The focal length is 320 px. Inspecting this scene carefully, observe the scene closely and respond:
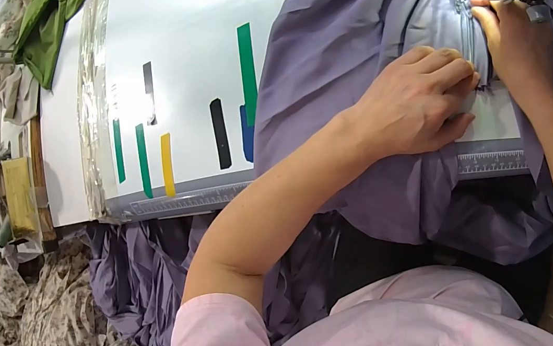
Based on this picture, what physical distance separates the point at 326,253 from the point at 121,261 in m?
0.48

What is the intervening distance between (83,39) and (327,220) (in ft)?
1.94

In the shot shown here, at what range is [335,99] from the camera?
0.34 m

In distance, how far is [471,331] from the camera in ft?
0.75

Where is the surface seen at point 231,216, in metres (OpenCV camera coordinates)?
(-0.046, 0.043, 0.324)

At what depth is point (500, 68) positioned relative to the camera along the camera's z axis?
0.24m

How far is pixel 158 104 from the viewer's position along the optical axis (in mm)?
438

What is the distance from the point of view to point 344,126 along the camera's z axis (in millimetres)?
295

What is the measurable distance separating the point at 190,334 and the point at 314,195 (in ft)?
0.57

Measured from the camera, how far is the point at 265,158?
0.37 meters

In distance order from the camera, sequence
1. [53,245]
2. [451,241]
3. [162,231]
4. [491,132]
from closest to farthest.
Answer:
[491,132] → [451,241] → [162,231] → [53,245]

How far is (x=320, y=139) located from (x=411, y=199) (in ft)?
0.40

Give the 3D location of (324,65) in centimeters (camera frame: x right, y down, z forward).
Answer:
(4.6, -11.4, 32.5)

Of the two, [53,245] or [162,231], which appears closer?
[162,231]

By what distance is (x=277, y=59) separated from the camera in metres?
0.34

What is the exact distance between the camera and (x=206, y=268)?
311 millimetres

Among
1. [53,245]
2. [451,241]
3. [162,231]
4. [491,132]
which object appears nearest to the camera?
[491,132]

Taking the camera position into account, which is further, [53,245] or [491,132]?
[53,245]

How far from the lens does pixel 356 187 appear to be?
1.113ft

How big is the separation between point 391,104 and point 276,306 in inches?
16.42

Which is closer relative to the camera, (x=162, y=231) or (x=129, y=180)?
(x=129, y=180)

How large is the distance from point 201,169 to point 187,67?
0.458 feet

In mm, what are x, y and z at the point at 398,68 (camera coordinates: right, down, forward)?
(107, -99, 271)
